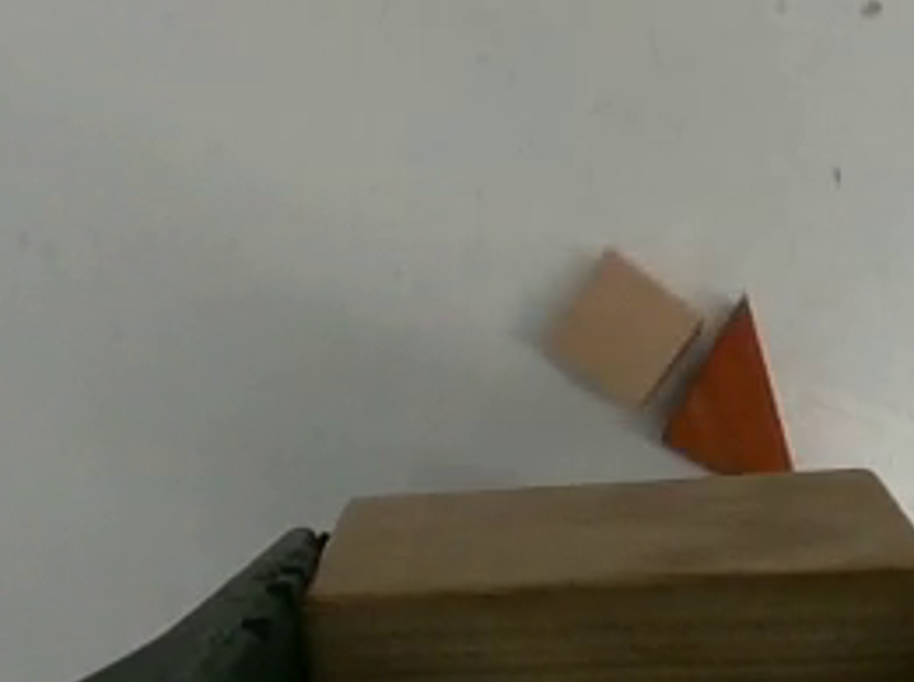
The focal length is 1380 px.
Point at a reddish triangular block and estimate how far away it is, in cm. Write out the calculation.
Pixel: (726, 424)
Edge pixels: (676, 410), (767, 385)
Apparent span = √((767 − 676)² + (410 − 385)²) = 94 px
True span ≈ 2.3 cm
Distance = focal length × true span / apparent span = 1380 × 2.3 / 94 = 33.8 cm
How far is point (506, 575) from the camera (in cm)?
13.0
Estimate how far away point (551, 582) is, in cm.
12.7
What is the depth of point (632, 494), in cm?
15.3
